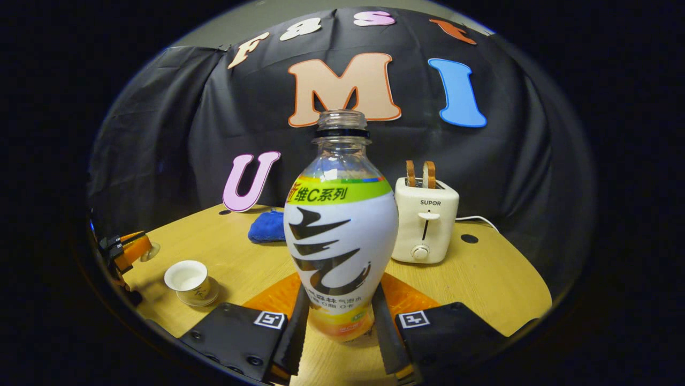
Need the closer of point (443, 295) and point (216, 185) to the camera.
Point (443, 295).

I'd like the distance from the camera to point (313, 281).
About 80 mm.

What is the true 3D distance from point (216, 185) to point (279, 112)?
About 606 mm.

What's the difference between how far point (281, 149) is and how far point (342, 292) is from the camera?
About 523 mm.

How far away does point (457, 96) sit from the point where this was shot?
About 357 mm.

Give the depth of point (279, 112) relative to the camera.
About 550 mm.

